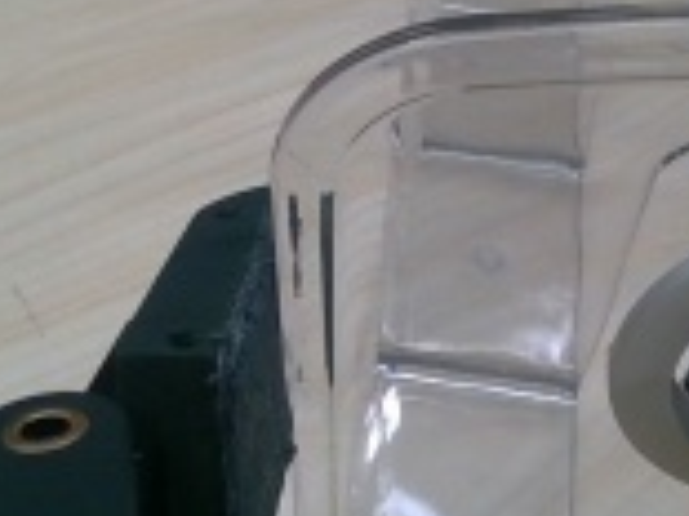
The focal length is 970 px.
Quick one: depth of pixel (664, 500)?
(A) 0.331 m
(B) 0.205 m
B

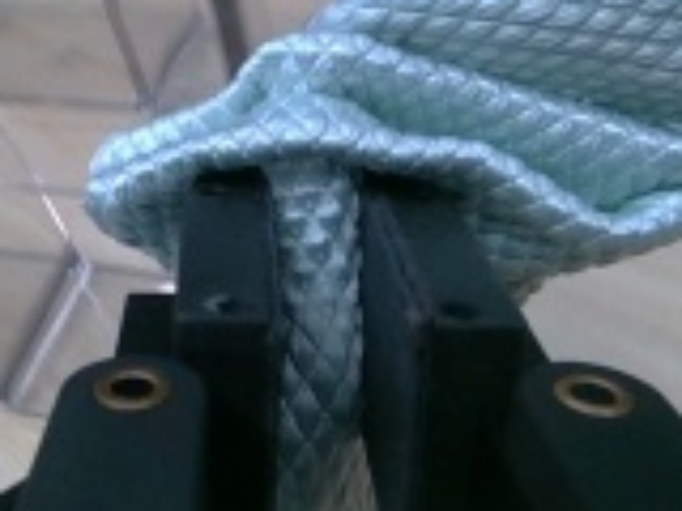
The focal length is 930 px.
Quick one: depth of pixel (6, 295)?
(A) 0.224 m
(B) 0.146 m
A

